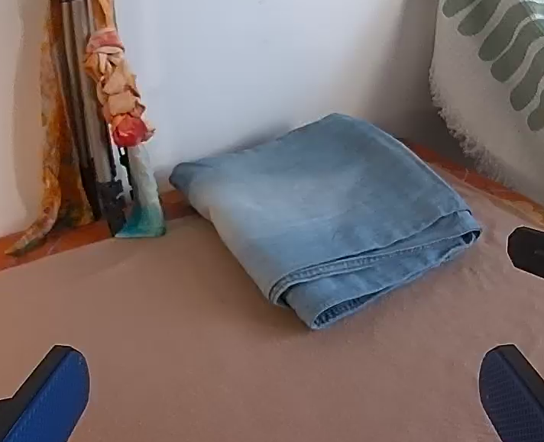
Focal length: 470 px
- How much farther away does the point at (x=281, y=169) sit than the point at (x=263, y=259)? Give it in centimeters.
= 13.8
- How far from the point at (x=160, y=363) is the point at (x=263, y=259)? Give it in centimeters.
= 12.3
- How far is the point at (x=131, y=102) from me, looking through this camera? Give it in centimeters.
= 43.9
- Distance between the point at (x=131, y=102) and the point at (x=493, y=180) please
Give it in centimeters.
= 49.8
- How far does the camera sit from the point at (x=160, y=363)? Give it in centimeters.
= 35.0
